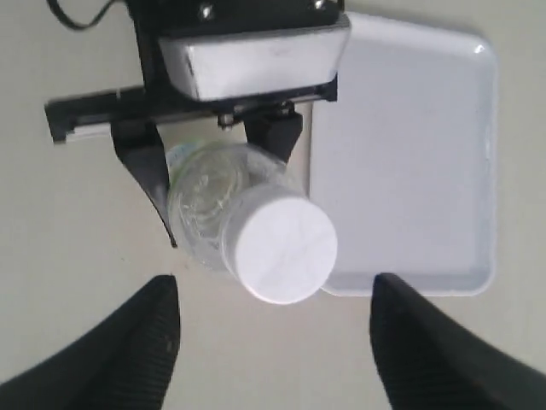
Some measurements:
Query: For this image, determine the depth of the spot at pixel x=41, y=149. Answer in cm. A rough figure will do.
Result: roughly 34 cm
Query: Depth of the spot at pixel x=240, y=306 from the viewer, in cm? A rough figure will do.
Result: roughly 38 cm
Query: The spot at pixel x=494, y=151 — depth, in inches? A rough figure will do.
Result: roughly 18 in
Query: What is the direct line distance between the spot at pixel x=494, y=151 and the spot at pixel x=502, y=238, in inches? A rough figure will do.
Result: roughly 4 in
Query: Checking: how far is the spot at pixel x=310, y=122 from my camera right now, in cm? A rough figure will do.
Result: roughly 39 cm
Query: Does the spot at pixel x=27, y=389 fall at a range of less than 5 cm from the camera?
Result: no
